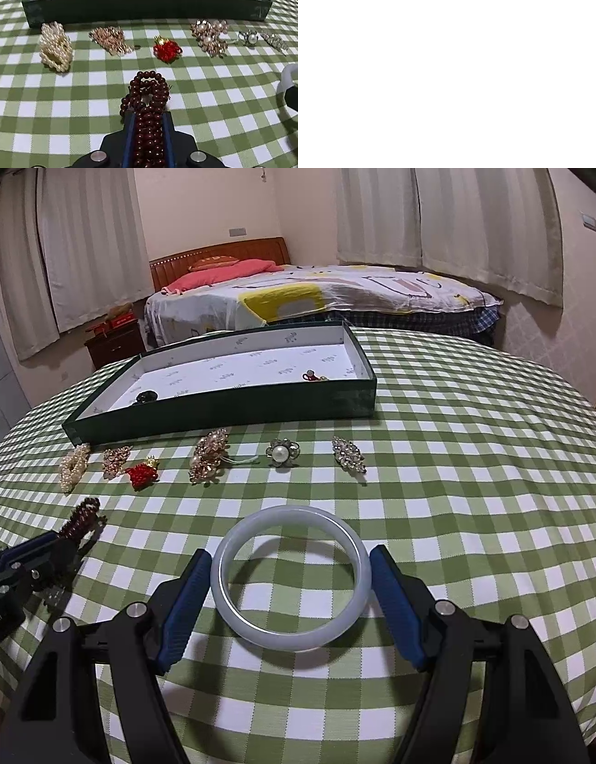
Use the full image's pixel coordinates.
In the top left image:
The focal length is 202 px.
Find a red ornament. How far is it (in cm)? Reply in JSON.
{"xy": [168, 50], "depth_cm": 18.3}
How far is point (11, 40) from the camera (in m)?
0.184
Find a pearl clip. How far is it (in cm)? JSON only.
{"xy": [56, 47], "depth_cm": 16.2}
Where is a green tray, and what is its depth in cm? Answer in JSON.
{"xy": [146, 9], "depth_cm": 22.0}
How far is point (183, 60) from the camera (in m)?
0.188
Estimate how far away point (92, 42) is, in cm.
19.4
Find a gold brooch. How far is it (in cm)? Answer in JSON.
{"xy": [112, 40], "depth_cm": 19.4}
